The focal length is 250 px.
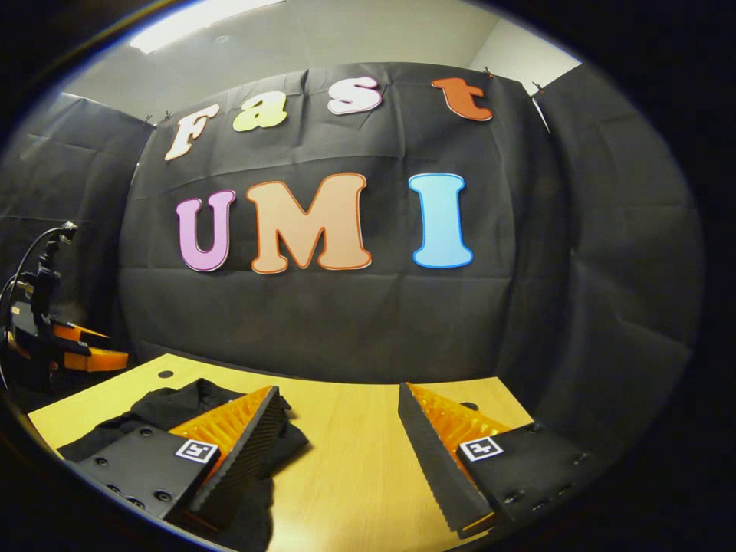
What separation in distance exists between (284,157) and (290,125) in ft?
0.568

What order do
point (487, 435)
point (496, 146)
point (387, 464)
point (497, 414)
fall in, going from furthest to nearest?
point (496, 146) → point (497, 414) → point (387, 464) → point (487, 435)

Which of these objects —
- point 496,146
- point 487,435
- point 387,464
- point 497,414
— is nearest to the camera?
point 487,435

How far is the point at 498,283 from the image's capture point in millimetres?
706

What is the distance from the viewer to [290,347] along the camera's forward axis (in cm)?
72.7

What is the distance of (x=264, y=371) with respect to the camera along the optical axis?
728 millimetres

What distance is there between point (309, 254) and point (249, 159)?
18.74 inches

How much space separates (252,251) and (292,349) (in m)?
0.372

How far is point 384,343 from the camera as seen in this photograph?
0.718m

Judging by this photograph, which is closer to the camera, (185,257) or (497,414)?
(497,414)

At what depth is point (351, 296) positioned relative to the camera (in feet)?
2.367

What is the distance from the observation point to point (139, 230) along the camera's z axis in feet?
2.534

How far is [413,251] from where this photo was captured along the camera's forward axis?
2.353ft

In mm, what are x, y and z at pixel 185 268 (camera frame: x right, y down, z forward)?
(-655, -49, 746)

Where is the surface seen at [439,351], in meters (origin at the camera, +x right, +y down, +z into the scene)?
(0.222, 0.250, 0.713)

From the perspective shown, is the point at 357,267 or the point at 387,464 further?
the point at 357,267

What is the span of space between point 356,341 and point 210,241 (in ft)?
2.040

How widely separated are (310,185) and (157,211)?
2.317 ft

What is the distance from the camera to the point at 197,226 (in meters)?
0.750

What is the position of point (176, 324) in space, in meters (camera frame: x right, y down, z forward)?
(-0.720, 0.193, 0.742)

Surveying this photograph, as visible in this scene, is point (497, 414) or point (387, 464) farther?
point (497, 414)

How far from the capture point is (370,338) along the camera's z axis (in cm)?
72.0

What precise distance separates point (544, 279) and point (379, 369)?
64.4 cm
